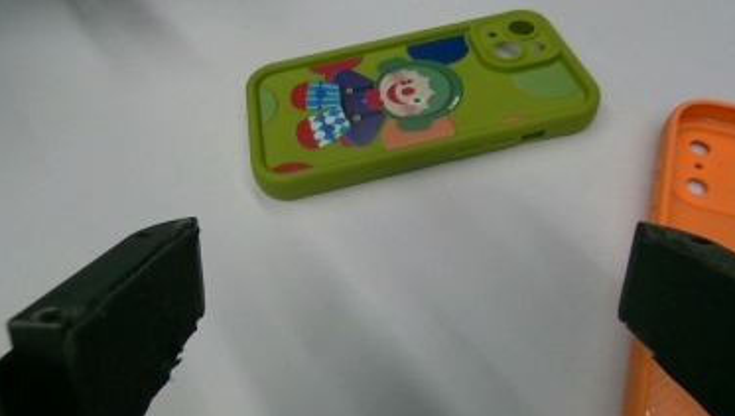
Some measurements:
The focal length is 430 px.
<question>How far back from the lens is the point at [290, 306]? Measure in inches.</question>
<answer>The camera sees the point at [290, 306] at a depth of 6.1 inches.</answer>
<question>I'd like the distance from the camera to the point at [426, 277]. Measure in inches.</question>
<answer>From the lens, the point at [426, 277] is about 6.1 inches away.</answer>
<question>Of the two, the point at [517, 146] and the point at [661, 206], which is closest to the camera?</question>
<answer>Of the two, the point at [517, 146] and the point at [661, 206], the one nearest the camera is the point at [661, 206].</answer>
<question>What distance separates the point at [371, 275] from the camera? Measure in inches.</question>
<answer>The distance between the lens and the point at [371, 275] is 6.3 inches.</answer>
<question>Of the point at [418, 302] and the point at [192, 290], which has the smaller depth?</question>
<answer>Of the point at [418, 302] and the point at [192, 290], the one in front from the camera's view is the point at [192, 290].</answer>
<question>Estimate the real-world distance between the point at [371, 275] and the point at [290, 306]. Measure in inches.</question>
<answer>The actual distance between the point at [371, 275] and the point at [290, 306] is close to 1.2 inches.</answer>
